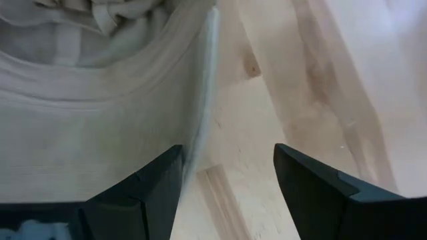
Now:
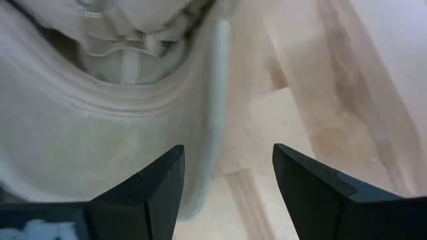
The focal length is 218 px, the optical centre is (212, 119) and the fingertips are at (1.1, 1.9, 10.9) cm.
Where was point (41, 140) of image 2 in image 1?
out of view
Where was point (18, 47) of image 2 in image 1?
out of view
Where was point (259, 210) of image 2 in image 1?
[233, 208]
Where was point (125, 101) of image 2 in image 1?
[61, 87]
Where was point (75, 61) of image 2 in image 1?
out of view
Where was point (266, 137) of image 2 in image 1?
[239, 128]
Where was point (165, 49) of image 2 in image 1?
[116, 27]
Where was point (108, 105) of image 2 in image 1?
[35, 92]
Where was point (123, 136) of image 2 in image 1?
[59, 132]
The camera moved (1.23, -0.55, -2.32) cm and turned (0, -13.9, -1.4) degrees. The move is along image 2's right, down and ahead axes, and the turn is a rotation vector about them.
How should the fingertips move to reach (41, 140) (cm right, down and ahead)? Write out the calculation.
In image 1: out of view, so can't triangulate
Depth ≈ 15.2 cm
Right of the camera ≈ -12.1 cm
Down from the camera ≈ 1.5 cm
Offset = (right, down, depth) - fingertips = (-12.1, 1.5, 15.2) - (1.1, 1.9, 10.9) = (-13.2, -0.4, 4.3) cm
Is that point where the fingertips would close? no
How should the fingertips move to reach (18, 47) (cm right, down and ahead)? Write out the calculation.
In image 1: out of view, so can't triangulate
Depth ≈ 14.0 cm
Right of the camera ≈ -12.6 cm
Down from the camera ≈ -4.7 cm
Offset = (right, down, depth) - fingertips = (-12.6, -4.7, 14.0) - (1.1, 1.9, 10.9) = (-13.7, -6.6, 3.1) cm
Is that point where the fingertips would close? no
